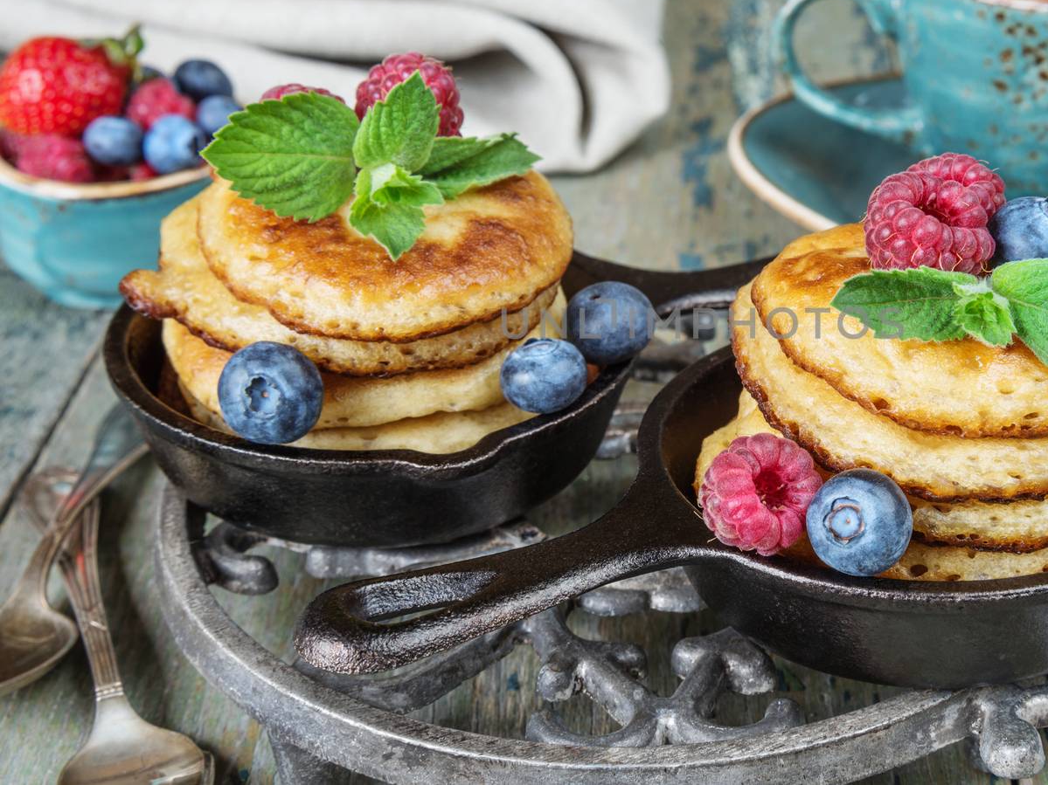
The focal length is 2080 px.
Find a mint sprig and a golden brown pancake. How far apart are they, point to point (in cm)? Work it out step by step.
Mint sprig: at (360, 160), depth ~ 40.2 cm
Golden brown pancake: at (971, 516), depth ~ 35.7 cm
Offset in the image plane ~ 13.0 cm
Depth offset = 40.2 - 35.7 = 4.5 cm
Distance = sqrt(offset in the image plane**2 + depth offset**2) = sqrt(13.0**2 + 4.5**2) = 13.8 cm
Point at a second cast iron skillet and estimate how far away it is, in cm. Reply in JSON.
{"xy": [778, 586], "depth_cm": 35.0}
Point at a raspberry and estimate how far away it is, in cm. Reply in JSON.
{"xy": [934, 216], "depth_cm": 36.9}
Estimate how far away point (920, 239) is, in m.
0.357
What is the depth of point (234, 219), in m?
0.405
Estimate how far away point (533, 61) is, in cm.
60.2
